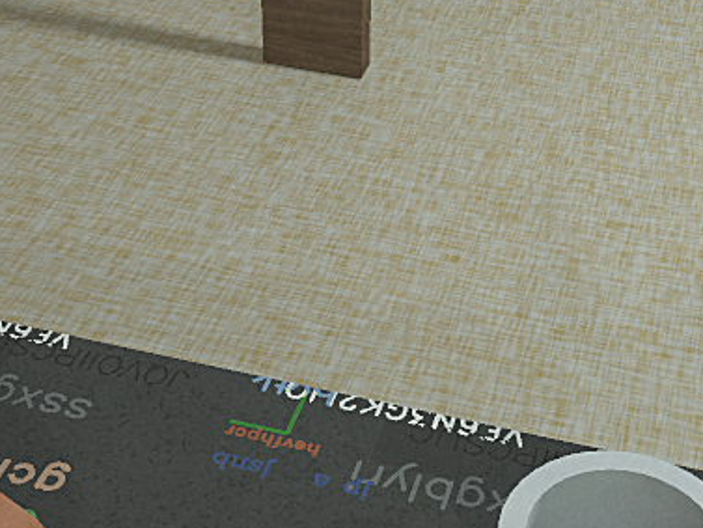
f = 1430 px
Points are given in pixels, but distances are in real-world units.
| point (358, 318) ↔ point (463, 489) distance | 1.10 meters |
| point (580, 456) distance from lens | 0.58 meters |
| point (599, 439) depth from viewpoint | 1.57 meters |
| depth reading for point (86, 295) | 1.76 meters |
